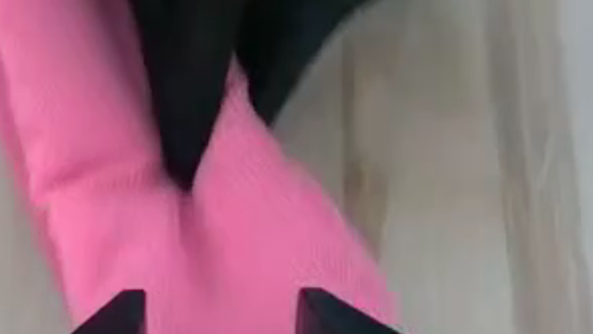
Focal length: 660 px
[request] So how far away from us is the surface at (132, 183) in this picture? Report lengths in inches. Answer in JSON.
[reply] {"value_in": 6.6}
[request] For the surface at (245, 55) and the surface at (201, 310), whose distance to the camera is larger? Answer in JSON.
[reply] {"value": "surface at (245, 55)"}
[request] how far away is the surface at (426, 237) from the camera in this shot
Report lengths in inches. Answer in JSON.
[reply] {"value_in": 7.9}
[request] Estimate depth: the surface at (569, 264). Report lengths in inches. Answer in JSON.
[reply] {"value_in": 8.0}
